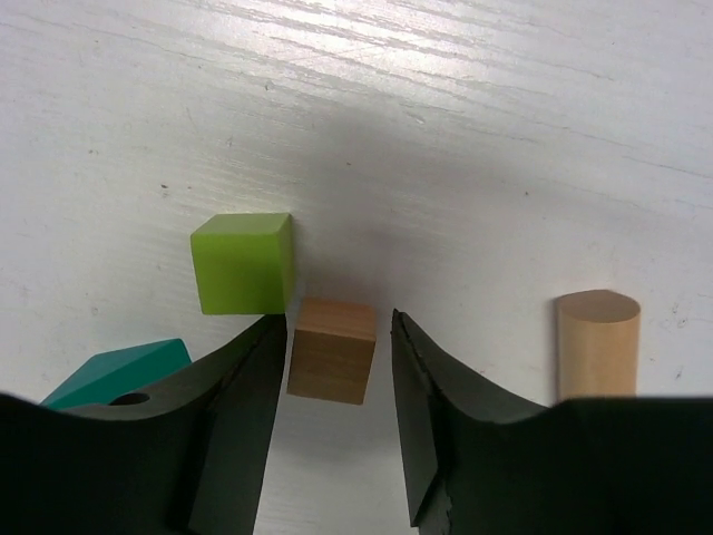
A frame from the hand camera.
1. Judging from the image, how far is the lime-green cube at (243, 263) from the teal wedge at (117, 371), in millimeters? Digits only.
64
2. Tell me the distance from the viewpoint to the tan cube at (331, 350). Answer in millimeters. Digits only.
136
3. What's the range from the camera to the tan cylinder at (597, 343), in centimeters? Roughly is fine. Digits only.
14
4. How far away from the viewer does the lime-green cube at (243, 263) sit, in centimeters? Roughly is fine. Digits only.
12
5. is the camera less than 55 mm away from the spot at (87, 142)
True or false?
False
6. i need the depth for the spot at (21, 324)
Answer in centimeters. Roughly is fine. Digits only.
16
